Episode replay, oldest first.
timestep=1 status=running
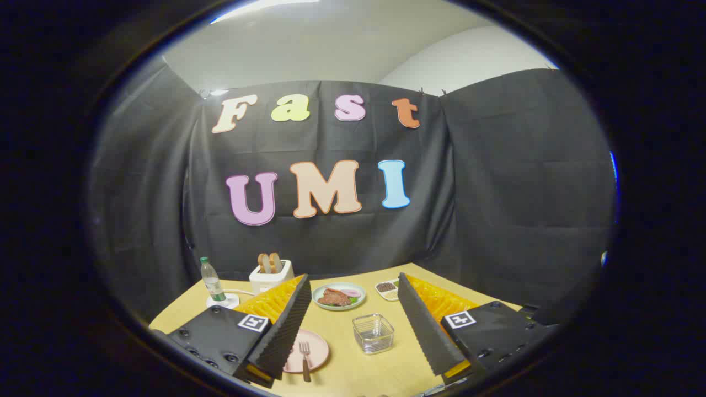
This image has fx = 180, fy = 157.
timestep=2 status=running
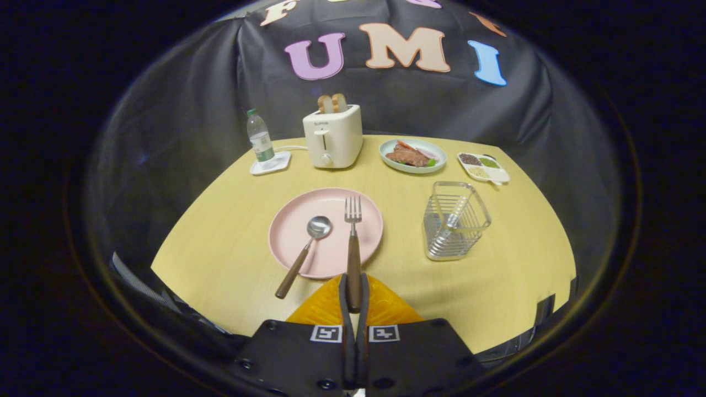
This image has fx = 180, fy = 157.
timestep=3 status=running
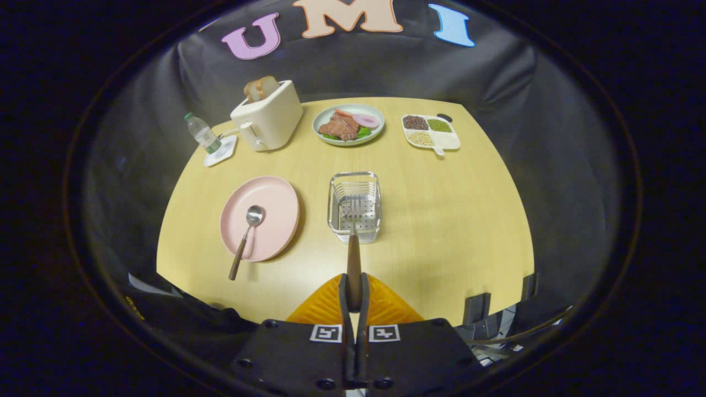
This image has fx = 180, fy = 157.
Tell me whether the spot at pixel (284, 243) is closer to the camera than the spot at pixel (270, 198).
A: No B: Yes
B: Yes
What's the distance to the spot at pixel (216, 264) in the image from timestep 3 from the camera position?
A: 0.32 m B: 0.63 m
A: 0.32 m
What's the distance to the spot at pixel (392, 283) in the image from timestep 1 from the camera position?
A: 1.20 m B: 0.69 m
B: 0.69 m
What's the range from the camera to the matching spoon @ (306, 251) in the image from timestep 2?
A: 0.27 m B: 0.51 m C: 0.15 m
A: 0.27 m
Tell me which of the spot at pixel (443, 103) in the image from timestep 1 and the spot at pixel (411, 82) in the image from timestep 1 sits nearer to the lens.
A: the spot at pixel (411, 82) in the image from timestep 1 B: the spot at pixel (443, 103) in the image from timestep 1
B: the spot at pixel (443, 103) in the image from timestep 1
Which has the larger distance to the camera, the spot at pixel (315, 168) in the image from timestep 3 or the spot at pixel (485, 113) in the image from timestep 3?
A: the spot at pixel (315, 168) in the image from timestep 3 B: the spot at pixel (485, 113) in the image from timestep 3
B: the spot at pixel (485, 113) in the image from timestep 3
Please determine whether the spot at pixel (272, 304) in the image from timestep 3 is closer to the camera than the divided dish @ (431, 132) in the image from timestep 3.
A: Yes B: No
A: Yes
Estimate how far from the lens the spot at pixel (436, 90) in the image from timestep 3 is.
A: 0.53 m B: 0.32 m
A: 0.53 m
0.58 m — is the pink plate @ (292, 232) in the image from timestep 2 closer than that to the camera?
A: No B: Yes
B: Yes
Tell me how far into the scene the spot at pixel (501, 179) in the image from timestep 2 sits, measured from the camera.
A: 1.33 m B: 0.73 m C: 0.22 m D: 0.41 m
D: 0.41 m
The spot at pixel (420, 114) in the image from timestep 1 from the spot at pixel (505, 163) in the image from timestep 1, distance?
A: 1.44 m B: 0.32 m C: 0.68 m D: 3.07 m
C: 0.68 m
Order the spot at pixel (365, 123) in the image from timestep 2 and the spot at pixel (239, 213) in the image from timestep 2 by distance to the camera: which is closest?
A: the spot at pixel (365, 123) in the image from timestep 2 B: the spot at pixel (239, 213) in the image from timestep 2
B: the spot at pixel (239, 213) in the image from timestep 2
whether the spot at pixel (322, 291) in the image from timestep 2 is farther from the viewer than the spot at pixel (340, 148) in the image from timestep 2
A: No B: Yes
A: No
